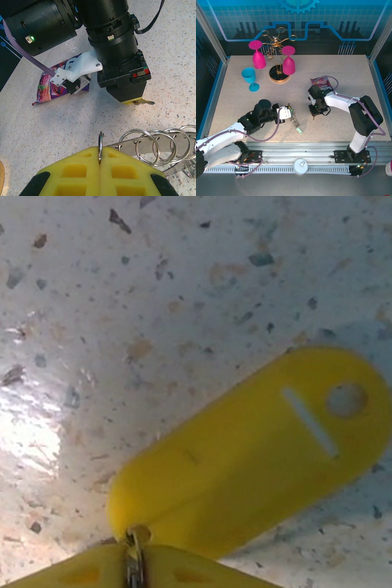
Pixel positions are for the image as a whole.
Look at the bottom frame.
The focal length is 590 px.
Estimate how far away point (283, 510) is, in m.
0.09
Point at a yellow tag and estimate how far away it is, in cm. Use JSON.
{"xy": [259, 449], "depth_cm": 9.1}
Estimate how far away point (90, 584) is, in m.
0.08
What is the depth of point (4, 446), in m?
0.10
